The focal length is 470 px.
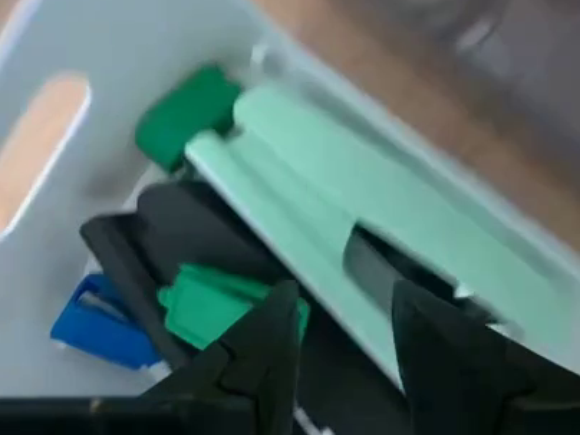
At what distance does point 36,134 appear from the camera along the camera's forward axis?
0.621 feet

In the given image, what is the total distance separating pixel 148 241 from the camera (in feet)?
0.455

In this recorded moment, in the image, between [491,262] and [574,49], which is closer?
[491,262]

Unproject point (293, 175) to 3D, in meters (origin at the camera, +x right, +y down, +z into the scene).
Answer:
(0.001, -0.012, 0.130)

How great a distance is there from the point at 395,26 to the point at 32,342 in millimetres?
159

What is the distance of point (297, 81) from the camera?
0.425 feet

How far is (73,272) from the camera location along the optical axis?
15.8cm

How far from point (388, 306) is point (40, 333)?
0.113 m

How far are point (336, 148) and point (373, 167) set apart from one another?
1.1 cm

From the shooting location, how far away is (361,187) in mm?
126

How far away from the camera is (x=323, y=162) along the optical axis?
5.03 inches

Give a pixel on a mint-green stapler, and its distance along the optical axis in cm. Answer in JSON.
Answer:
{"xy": [382, 226], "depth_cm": 12.4}

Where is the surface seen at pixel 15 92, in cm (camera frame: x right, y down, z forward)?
(-6.2, -2.8, 10.5)

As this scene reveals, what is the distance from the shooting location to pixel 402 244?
12.3 cm

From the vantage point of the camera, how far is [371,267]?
0.127 m

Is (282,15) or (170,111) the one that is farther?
(282,15)

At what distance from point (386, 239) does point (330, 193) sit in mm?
20

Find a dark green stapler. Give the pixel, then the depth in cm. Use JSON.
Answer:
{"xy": [195, 297], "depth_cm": 13.1}
